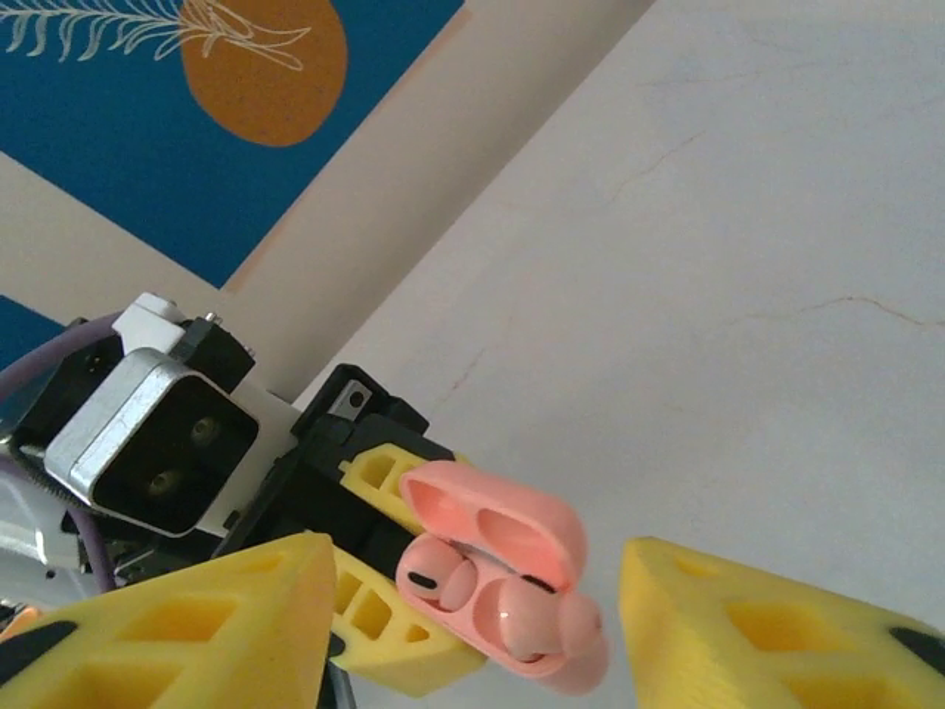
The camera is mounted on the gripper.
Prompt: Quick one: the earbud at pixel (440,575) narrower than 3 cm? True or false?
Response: true

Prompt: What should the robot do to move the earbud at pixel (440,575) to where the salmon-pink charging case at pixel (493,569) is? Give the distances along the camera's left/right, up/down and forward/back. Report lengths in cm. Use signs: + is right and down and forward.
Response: [1.3, -0.2, -0.3]

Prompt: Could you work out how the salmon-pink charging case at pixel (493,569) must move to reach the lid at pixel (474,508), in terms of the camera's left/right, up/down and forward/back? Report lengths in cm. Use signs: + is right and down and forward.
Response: [-0.5, -1.6, -0.4]

